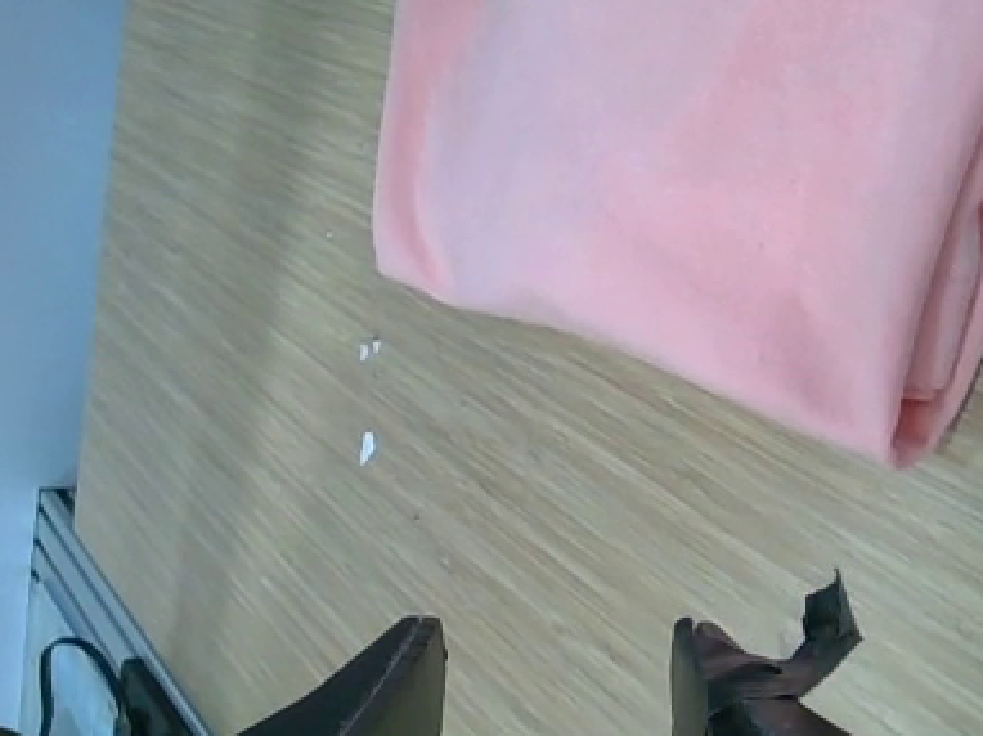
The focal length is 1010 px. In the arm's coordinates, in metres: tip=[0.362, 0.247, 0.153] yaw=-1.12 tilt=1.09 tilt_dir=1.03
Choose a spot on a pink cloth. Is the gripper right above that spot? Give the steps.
Pink cloth: at (737, 142)
Where the gripper would land: (972, 582)
Gap right in the picture ≈ -0.046 m
Gap up in the picture ≈ 0.109 m
Picture right, in the arm's axes = (cos(yaw), sin(yaw)) = (cos(-1.12), sin(-1.12)) = (0.436, -0.900)
Picture up, in the arm's axes = (-sin(yaw), cos(yaw)) = (0.900, 0.436)
Move = gap right * picture right + gap up * picture up = -0.046 * (0.436, -0.900) + 0.109 * (0.900, 0.436) = (0.078, 0.089) m
Target = tip + move = (0.362, 0.247) + (0.078, 0.089) = (0.440, 0.336) m
Length of the move = sqrt(0.078^2 + 0.089^2) = 0.118 m
Lined up (within 0.02 m)? 0.118 >= 0.02, so no
